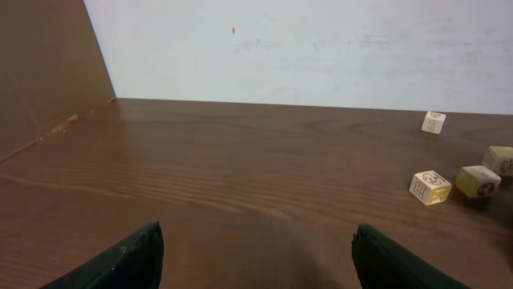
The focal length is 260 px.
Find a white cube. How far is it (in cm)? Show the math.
Position in the image: (435, 119)
Edge pixels: (430, 132), (436, 113)
Span in pixels = √((436 − 430)² + (132 − 113)²) = 20 px
Real span ≈ 3.6 cm
Distance = focal length × real span / span in pixels = 260 × 3.6 / 20 = 46.8 cm
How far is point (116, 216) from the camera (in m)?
0.336
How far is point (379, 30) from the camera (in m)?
0.497
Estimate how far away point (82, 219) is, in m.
0.335
